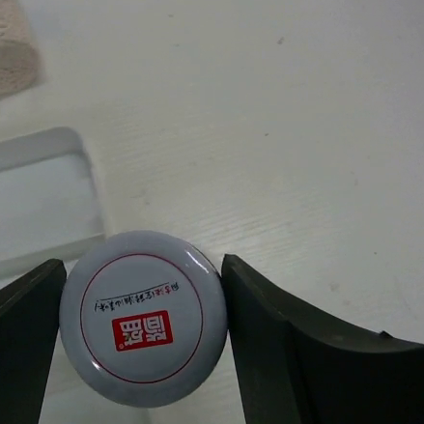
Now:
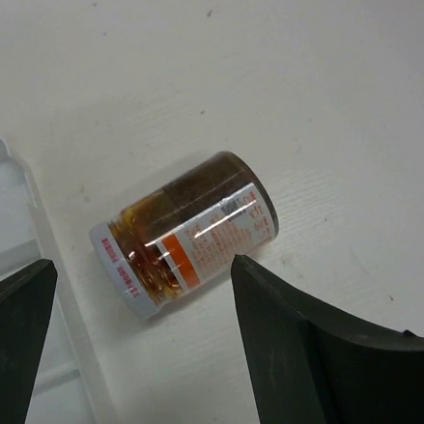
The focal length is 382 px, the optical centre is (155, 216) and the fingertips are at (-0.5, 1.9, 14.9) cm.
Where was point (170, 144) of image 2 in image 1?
[231, 160]
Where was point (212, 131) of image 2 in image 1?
[273, 153]
